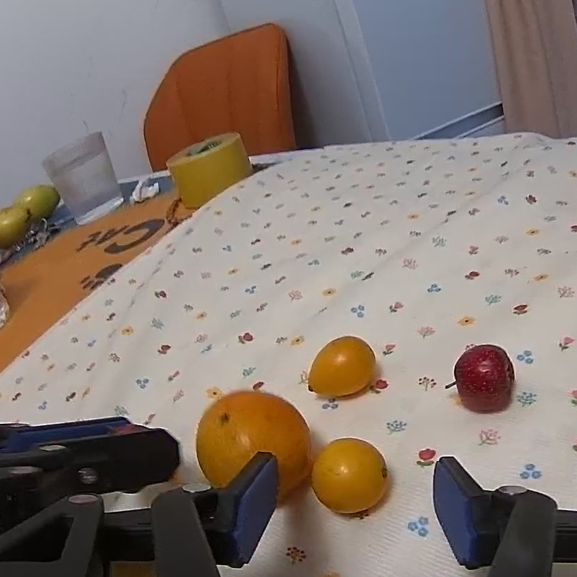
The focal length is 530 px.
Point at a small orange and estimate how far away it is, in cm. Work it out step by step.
Location: (243, 423)
Endpoints: (196, 433), (310, 449)
Size in the image = sqrt((310 - 196)^2 + (449 - 433)^2) = 115 px
Actual size ≈ 4.1 cm
Depth = focal length * actual size / size in the image = 530 * 4.1 / 115 = 18.9 cm
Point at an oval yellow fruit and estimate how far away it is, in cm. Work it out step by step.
Location: (341, 369)
Endpoints: (310, 366), (374, 366)
Size in the image = 374 - 310 = 64 px
Actual size ≈ 2.7 cm
Depth = focal length * actual size / size in the image = 530 * 2.7 / 64 = 22.4 cm
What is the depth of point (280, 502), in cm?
18.6
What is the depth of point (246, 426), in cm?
17.1
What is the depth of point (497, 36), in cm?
96.1
